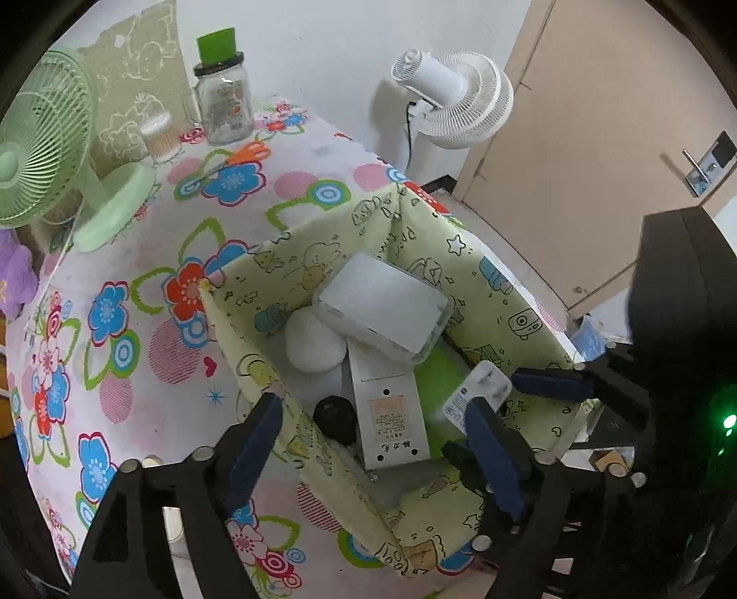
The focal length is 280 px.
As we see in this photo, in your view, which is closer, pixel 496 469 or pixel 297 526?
pixel 496 469

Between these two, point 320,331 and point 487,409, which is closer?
point 487,409

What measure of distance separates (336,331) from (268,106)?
0.457 m

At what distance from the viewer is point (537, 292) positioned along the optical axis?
3.838 ft

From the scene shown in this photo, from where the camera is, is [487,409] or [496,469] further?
[487,409]

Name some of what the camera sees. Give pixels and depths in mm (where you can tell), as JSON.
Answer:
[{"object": "flowered table", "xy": [138, 323], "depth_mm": 217}, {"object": "plug", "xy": [479, 392]}, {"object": "white fan", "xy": [456, 97], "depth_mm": 466}]

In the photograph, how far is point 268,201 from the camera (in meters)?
0.285

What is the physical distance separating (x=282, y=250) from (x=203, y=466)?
0.125 metres

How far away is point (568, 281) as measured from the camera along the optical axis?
1.083 meters

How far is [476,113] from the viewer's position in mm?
456

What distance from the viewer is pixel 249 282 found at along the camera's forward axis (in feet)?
0.518

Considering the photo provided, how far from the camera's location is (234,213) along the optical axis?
275 mm

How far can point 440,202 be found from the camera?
1.294 m

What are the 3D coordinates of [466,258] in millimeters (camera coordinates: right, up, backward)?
(60, 40, -168)

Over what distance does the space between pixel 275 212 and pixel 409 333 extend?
0.209 metres

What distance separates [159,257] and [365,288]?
0.802 ft

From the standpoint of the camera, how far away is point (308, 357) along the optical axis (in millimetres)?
199

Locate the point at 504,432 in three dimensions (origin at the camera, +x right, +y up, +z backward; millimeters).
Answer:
(47, -39, -87)
